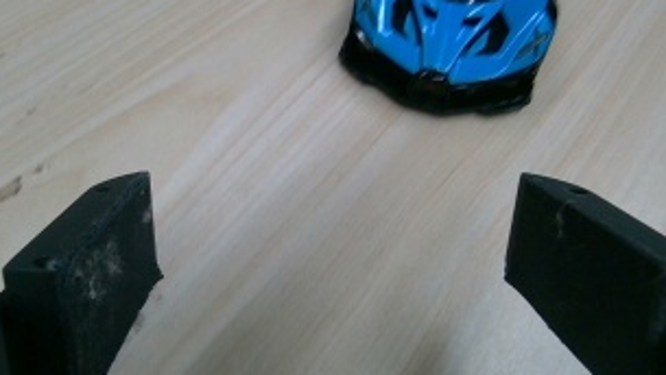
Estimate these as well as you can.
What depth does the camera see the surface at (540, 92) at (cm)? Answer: 17.5
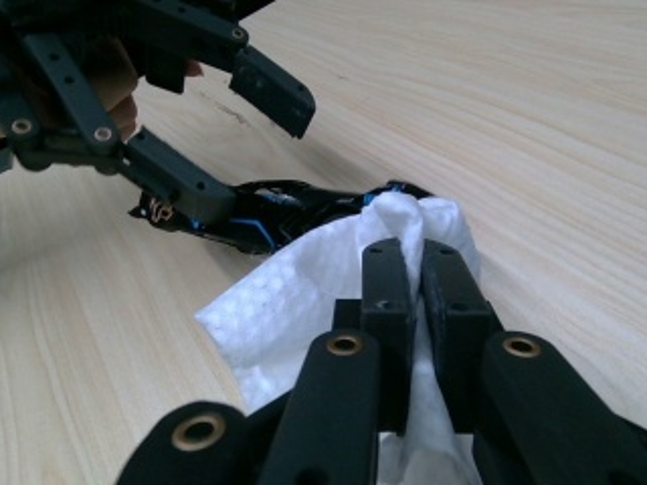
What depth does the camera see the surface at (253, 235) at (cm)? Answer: 17.6
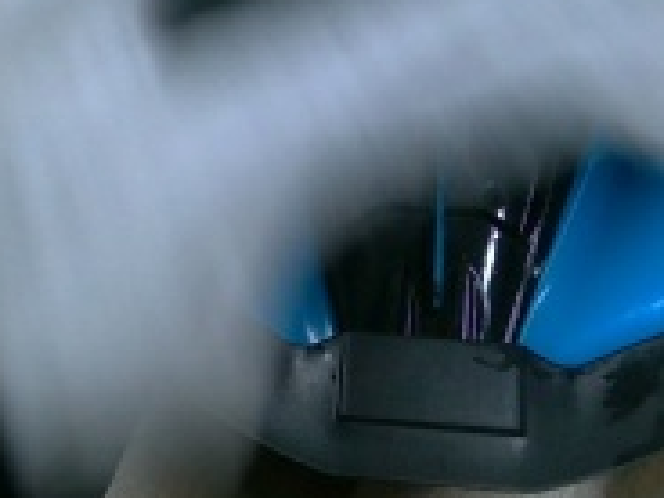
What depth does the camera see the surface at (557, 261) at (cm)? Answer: 7.4
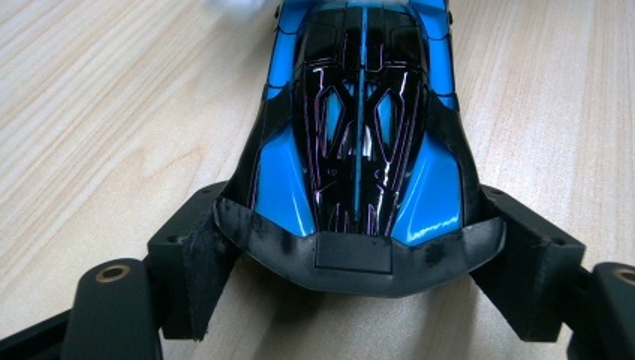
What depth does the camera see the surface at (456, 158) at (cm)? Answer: 7.9
